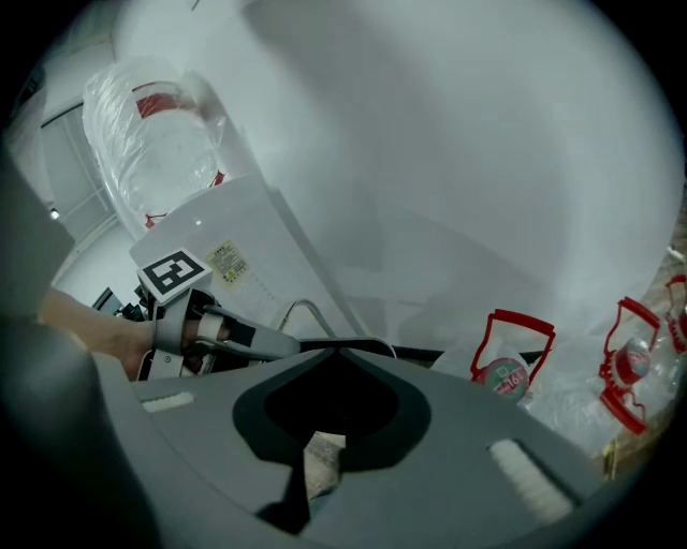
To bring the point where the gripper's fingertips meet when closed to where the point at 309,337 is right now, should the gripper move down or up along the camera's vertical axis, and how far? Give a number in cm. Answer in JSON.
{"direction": "down", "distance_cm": 11.6}

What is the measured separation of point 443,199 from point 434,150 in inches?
3.00

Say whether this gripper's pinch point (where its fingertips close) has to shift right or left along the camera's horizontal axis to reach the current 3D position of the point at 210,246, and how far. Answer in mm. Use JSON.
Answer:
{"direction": "left", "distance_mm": 217}

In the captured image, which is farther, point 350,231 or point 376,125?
point 350,231

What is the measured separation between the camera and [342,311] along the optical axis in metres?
0.521

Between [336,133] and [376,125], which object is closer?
[376,125]

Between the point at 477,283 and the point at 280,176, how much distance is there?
1.549 ft

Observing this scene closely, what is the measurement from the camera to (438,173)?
19.7cm

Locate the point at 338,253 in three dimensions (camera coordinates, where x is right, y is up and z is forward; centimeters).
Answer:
(-1.4, 4.7, 39.2)

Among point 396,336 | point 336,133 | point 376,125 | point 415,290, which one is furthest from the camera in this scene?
point 396,336

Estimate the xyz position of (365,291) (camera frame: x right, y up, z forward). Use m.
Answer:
(0.059, -0.051, 0.449)

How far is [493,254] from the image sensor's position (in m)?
0.233

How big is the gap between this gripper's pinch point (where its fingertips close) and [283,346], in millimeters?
69

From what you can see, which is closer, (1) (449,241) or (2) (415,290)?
(1) (449,241)

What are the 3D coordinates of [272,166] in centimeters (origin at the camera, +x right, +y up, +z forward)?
(-15.3, 22.5, 29.2)

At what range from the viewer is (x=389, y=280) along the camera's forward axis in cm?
38.6

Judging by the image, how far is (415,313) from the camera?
1.408ft

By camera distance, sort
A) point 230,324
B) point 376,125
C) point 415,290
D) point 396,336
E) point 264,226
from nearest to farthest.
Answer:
1. point 230,324
2. point 376,125
3. point 264,226
4. point 415,290
5. point 396,336

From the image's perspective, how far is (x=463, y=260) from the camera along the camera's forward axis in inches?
10.60

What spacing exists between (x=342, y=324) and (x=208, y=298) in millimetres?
439

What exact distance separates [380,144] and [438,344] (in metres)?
0.590

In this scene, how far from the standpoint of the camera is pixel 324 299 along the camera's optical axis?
45.0 centimetres

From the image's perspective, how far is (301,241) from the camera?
1.300 ft

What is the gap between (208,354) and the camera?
0.376 ft

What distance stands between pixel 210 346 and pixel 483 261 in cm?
41.0

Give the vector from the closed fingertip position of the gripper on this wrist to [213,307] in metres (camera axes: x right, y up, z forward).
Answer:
(-0.113, 0.021, 0.017)

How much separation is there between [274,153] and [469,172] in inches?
13.67
